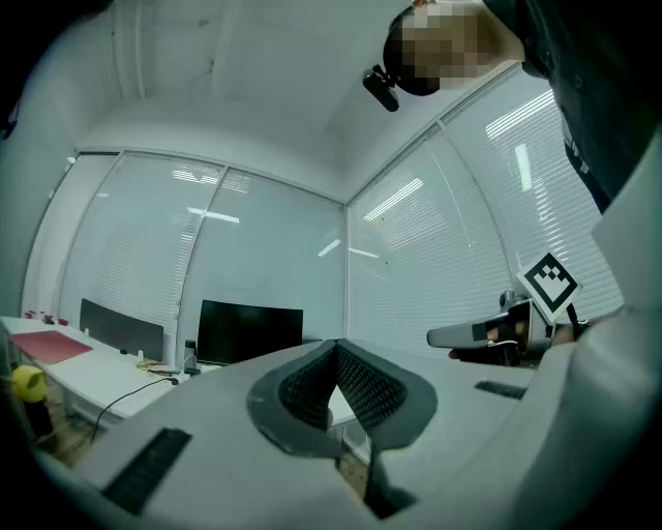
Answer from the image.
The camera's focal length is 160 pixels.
Q1. distance from camera to the point at [228, 243]?
A1. 1.04 m

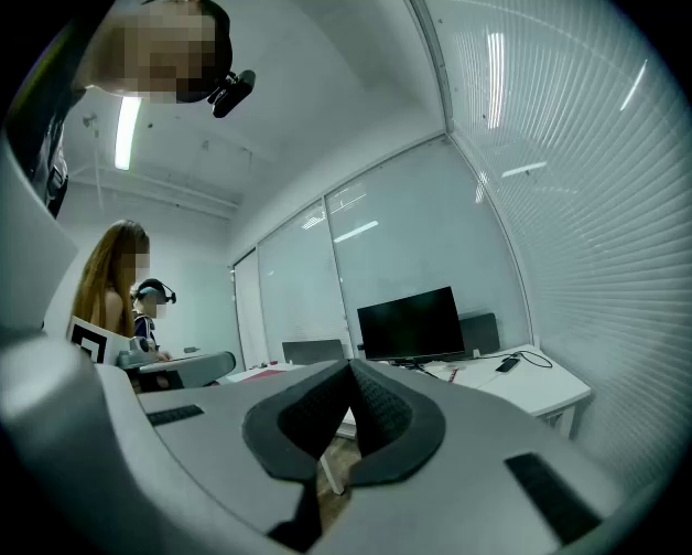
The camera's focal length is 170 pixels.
Q2. distance from camera to the point at [327, 226]?
A2. 1.53 m

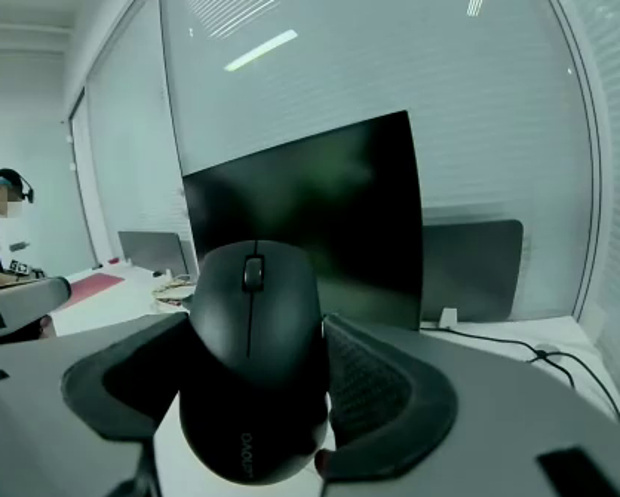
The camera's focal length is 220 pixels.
Q3. distance from camera to the point at [106, 206]?
A3. 1.25 m

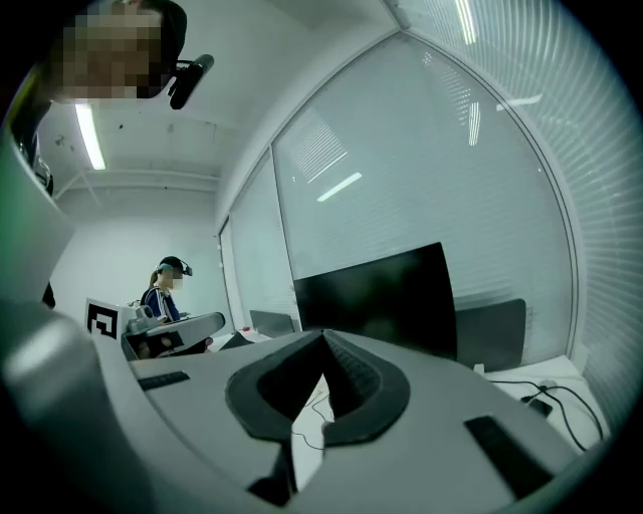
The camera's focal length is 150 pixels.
Q4. distance from camera to the point at [298, 168]?
A4. 0.88 m

